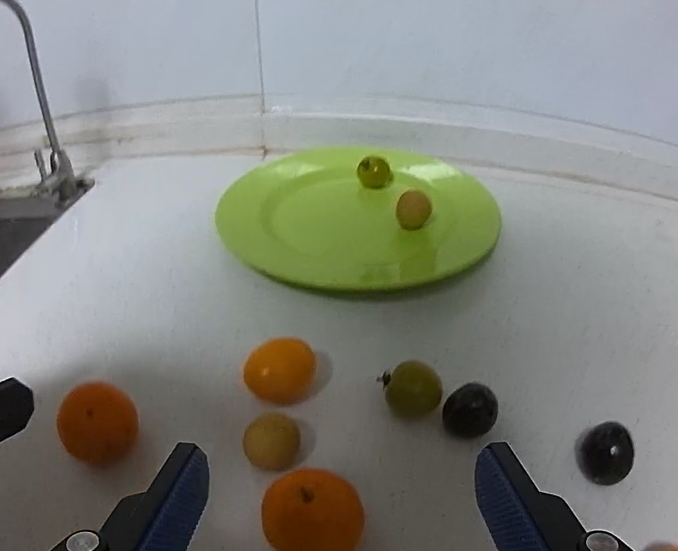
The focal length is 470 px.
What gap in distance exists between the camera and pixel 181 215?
0.391 metres

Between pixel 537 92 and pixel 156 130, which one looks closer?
pixel 537 92

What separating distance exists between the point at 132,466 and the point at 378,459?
0.120m

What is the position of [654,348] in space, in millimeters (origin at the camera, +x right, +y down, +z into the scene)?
(208, 43, 255)

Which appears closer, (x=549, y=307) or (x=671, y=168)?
(x=549, y=307)

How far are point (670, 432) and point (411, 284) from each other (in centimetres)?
18.0

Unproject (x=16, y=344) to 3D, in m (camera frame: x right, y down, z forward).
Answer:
(-0.222, 0.042, 0.264)

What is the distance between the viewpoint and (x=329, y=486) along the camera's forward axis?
16.1 cm

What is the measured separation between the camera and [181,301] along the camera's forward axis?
29.7 cm

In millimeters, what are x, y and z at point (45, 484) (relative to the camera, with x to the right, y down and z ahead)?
(-150, 102, 185)

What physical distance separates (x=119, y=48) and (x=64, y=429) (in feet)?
1.463

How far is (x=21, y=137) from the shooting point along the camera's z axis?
52.1 cm

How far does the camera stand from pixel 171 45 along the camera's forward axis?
1.462ft

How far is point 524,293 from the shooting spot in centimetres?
30.1

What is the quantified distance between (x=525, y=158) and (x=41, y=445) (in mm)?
483

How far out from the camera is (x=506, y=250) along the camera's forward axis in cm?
34.1

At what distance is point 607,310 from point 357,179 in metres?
0.241

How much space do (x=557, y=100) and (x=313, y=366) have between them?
382 mm

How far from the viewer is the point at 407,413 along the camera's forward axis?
214mm

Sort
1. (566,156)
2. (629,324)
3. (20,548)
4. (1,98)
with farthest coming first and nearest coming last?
(1,98) > (566,156) > (629,324) > (20,548)

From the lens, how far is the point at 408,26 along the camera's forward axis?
408 mm

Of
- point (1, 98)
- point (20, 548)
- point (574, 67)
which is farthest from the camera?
point (1, 98)

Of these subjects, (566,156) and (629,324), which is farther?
(566,156)
